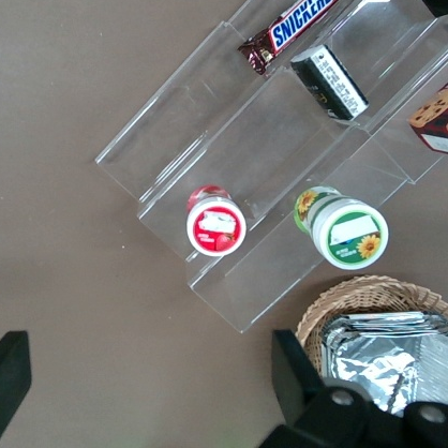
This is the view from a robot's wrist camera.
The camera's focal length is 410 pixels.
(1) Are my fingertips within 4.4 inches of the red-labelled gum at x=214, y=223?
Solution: no
